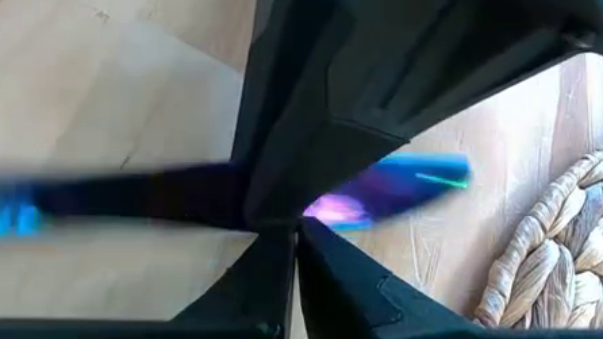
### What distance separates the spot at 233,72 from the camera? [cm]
The camera is 11.4 centimeters from the spot at 233,72.

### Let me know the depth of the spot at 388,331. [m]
0.057 meters, roughly.

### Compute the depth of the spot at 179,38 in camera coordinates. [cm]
It's 11.0 centimeters away.

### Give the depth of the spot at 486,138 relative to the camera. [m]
About 0.152 meters from the camera.

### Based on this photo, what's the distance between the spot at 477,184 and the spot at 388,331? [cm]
About 9.7 centimeters.

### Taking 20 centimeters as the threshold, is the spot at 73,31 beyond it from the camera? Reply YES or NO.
NO

